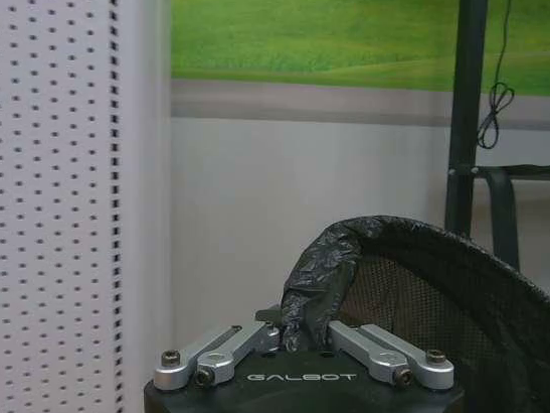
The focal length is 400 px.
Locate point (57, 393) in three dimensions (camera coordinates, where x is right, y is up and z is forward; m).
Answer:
(-0.226, -0.194, 0.394)

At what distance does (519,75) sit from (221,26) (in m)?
0.749

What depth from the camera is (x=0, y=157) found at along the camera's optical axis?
38.0cm

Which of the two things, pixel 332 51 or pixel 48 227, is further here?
pixel 332 51

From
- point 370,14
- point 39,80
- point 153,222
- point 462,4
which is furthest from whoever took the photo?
point 370,14

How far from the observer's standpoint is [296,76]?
0.939 m

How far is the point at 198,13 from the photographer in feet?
2.953

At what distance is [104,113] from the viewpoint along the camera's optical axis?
38.8cm

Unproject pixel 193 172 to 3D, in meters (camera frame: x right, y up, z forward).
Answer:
(-0.189, 0.077, 0.920)

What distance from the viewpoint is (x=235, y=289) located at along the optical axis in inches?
37.45

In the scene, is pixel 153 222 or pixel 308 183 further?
pixel 308 183

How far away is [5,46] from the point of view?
37.1cm

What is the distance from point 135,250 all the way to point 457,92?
0.763 metres

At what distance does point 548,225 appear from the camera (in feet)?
3.450

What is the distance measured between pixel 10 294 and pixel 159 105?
0.927 ft

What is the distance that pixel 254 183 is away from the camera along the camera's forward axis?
3.088 ft

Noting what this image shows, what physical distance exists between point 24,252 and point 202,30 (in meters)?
0.687
